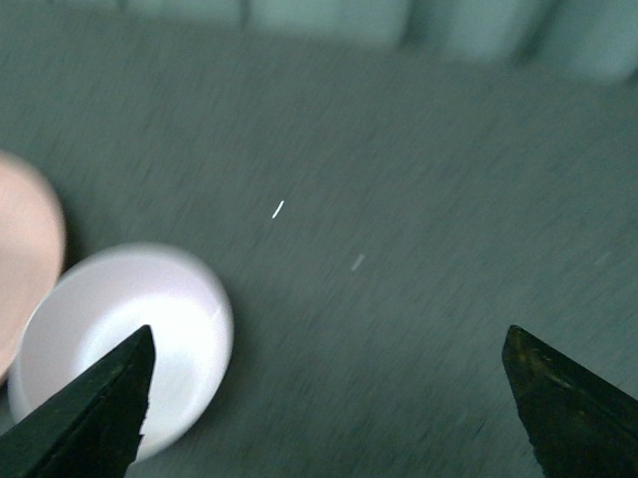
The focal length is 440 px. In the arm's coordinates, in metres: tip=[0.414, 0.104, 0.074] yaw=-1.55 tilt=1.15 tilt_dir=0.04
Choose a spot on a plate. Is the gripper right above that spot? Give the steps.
Plate: pixel (128, 287)
Going straight down, the gripper lands at: (308, 467)
Offset right in the picture ≈ -0.115 m
Offset up in the picture ≈ 0.099 m
Picture right, in the arm's axes = (cos(yaw), sin(yaw)) = (cos(-1.55), sin(-1.55)) = (0.021, -1.000)
Picture up, in the arm's axes = (-sin(yaw), cos(yaw)) = (1.000, 0.021)
Move = offset right × picture right + offset up × picture up = -0.115 × (0.021, -1.000) + 0.099 × (1.000, 0.021) = (0.097, 0.117) m
New position = tip + move = (0.414, 0.104) + (0.097, 0.117) = (0.511, 0.221) m
Distance to move = √(0.097² + 0.117²) = 0.152 m
Lined up (within 0.02 m)? 0.152 ≥ 0.02, so no
